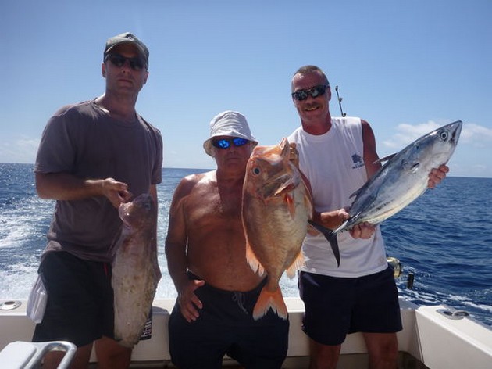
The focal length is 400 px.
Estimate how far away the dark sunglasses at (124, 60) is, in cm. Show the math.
Endpoints: (104, 58), (145, 65)
Real size ≈ 16.4 cm
Apparent size = √((145 - 104)² + (65 - 58)²) = 42 px
Depth = focal length · real size / apparent size = 400 · 16.4 / 42 = 156.2 cm
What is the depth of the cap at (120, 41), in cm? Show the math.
Endpoints: (105, 43), (149, 53)
Real size ≈ 17.6 cm
Apparent size = √((149 - 105)² + (53 - 43)²) = 45 px
Depth = focal length · real size / apparent size = 400 · 17.6 / 45 = 156.4 cm
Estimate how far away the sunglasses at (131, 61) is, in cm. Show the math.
Endpoints: (104, 58), (145, 65)
Real size ≈ 16.4 cm
Apparent size = √((145 - 104)² + (65 - 58)²) = 42 px
Depth = focal length · real size / apparent size = 400 · 16.4 / 42 = 156.2 cm
